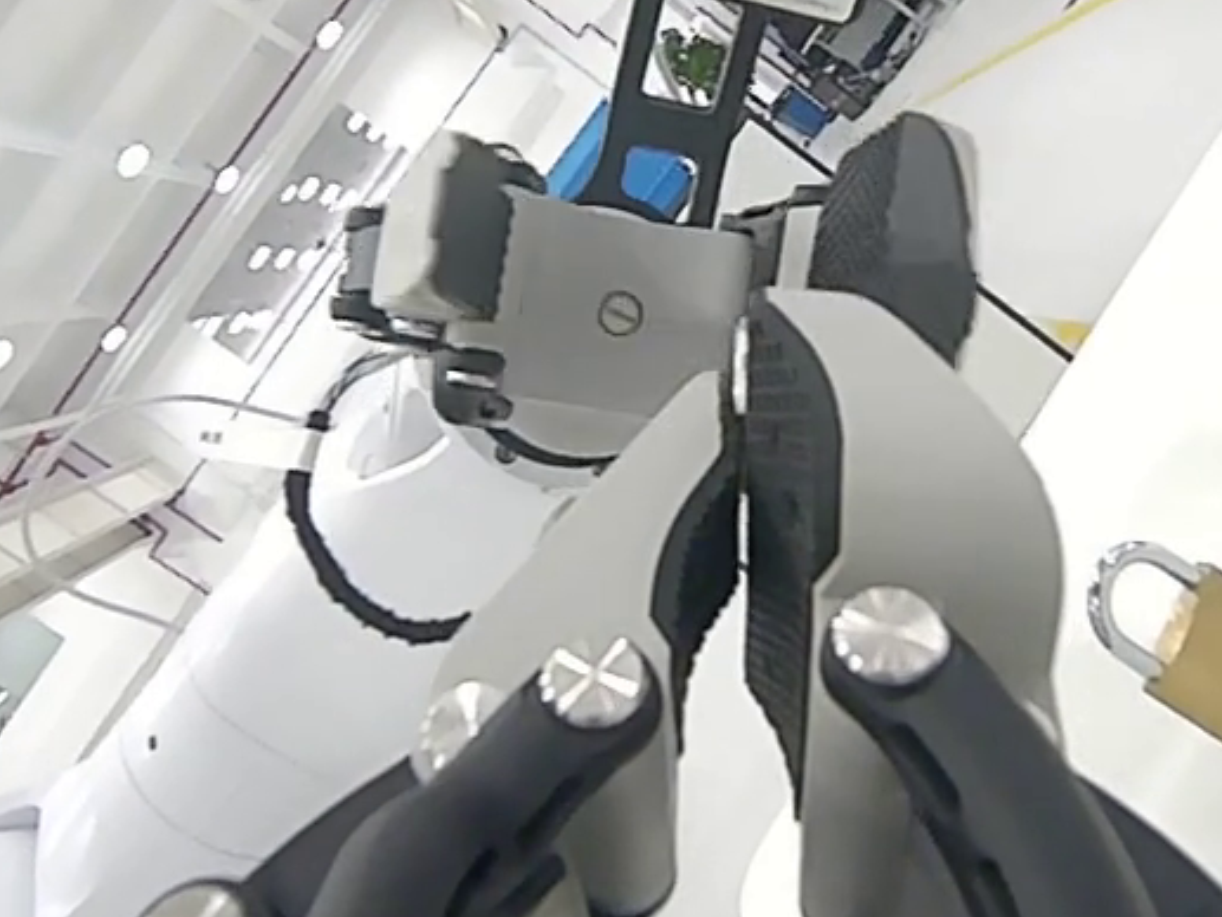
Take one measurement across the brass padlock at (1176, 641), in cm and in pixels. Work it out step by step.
True size ≈ 4.3 cm
Endpoints: (1146, 691), (1220, 570)
Apparent size = sqrt((1220 - 1146)^2 + (691 - 570)^2) = 142 px
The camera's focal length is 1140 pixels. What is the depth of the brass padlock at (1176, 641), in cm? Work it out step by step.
Distance from the camera = focal length * true size / apparent size = 1140 * 4.3 / 142 = 34.5 cm
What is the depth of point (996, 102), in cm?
424.9
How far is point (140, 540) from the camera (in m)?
5.903
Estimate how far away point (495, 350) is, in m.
0.212
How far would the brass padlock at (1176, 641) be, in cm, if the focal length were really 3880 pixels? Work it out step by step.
Distance from the camera = focal length * true size / apparent size = 3880 * 4.3 / 142 = 117.5 cm
